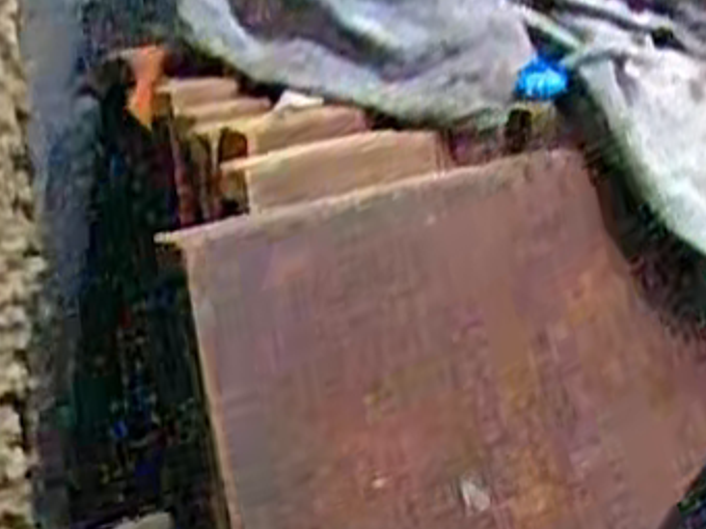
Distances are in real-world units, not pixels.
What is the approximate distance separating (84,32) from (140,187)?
8.2cm

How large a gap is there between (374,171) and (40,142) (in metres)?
0.220

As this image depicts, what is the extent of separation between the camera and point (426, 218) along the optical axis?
0.559 metres

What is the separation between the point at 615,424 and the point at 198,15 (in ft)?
0.826

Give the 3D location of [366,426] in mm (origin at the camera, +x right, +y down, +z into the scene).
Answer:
(5, 60, 548)

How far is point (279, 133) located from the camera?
0.573 m

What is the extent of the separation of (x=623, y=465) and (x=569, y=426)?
3.2cm

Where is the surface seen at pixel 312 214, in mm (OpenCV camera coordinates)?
(-15, -18, 539)

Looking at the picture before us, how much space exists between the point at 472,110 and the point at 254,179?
0.094 metres

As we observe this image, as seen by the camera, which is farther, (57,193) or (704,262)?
(57,193)

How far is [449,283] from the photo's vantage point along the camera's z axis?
0.561m

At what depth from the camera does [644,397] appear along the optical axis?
23.75 inches

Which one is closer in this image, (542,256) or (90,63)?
(542,256)

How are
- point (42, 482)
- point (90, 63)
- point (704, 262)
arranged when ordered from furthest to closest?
1. point (42, 482)
2. point (90, 63)
3. point (704, 262)

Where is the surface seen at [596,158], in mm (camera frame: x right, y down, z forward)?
(96, -42, 586)

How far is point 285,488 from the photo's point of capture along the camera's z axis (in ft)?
1.752

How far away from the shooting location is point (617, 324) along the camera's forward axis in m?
0.594

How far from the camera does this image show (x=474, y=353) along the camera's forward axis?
1.863 ft

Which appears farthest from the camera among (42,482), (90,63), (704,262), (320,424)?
(42,482)

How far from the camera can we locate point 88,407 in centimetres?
79.1

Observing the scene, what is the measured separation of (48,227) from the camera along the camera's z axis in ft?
2.400

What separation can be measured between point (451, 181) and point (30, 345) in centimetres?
28.2

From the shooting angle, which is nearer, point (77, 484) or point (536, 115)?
point (536, 115)
